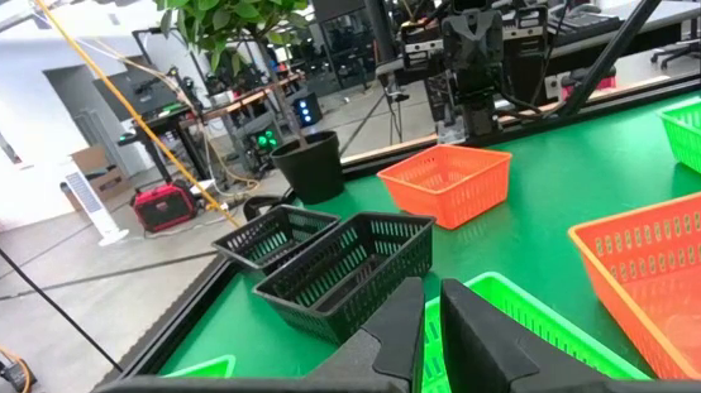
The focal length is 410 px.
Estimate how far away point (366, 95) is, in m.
5.726
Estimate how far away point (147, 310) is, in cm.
263.2
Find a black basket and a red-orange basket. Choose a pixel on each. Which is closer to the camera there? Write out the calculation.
Black basket: pixel (328, 290), depth: about 44.9 cm
Red-orange basket: pixel (687, 258), depth: about 31.6 cm
Comparison: 31.6 < 44.9
Closer to the camera: red-orange basket
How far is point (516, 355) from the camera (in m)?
0.065
